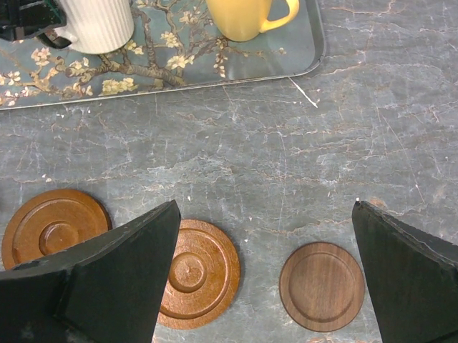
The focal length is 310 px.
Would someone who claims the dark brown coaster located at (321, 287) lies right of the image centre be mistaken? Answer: No
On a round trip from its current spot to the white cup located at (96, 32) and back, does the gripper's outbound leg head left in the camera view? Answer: Yes
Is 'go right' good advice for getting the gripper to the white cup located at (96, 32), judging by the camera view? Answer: No
